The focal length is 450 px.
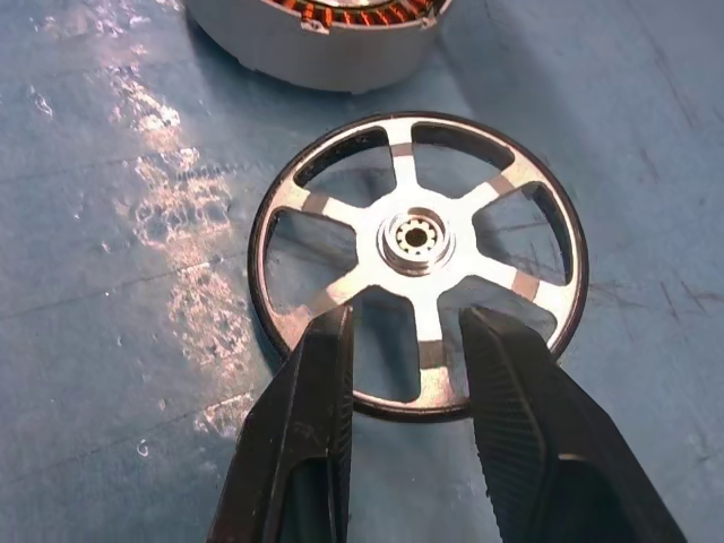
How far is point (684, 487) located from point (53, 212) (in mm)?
201

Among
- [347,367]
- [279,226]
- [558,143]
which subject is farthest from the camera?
[558,143]

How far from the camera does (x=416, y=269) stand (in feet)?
0.347

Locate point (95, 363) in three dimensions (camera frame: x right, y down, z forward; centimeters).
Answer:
(-6.5, 2.3, 11.0)

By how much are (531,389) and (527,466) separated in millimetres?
11

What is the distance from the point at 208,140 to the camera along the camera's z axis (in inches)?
5.49

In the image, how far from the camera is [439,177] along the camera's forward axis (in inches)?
6.08

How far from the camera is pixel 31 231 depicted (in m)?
0.117

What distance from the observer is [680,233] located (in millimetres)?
175

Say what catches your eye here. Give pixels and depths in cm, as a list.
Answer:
- rotor (419, 255): 10.6 cm

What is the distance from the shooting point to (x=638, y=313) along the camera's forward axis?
0.508 ft

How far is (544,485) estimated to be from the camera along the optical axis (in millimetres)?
60

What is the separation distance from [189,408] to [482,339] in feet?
0.244

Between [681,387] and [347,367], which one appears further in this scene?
[681,387]

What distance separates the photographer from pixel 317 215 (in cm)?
11.9

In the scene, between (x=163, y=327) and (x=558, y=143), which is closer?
(x=163, y=327)

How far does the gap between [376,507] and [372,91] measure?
13.5 cm

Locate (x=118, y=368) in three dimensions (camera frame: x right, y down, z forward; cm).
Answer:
(-6.0, 2.4, 11.1)
